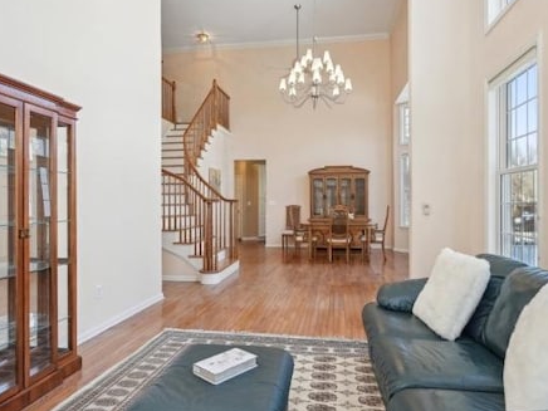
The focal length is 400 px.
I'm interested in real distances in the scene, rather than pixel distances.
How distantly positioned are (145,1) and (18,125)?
2.84m

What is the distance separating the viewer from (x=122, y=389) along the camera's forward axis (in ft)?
8.29

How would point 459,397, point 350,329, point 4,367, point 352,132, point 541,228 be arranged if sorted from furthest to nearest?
1. point 352,132
2. point 350,329
3. point 541,228
4. point 4,367
5. point 459,397

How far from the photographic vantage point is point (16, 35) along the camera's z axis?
276 cm

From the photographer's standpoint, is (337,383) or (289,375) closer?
(289,375)

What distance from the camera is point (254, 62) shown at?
10.1 metres

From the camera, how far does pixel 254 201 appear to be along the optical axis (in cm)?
1240

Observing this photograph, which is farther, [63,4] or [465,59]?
[465,59]

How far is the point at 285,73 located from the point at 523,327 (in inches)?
368

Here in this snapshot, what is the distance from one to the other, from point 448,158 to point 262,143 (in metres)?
6.39

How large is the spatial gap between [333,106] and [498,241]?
660 cm

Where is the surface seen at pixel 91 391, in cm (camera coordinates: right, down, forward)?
(-113, 116, 249)

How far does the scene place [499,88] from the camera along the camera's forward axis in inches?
148

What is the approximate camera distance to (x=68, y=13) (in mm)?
3241

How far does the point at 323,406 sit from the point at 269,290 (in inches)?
116

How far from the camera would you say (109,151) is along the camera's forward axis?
378 cm

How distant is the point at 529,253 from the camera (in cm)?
327

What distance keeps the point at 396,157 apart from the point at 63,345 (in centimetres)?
785

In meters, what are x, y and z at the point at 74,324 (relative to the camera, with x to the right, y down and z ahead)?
(-1.39, 0.84, 2.82)

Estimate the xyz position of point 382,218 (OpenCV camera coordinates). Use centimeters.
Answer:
(263, 31, 955)

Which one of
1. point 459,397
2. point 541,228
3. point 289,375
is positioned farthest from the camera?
point 541,228

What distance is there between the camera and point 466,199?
4.18 meters

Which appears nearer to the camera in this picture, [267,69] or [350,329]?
[350,329]
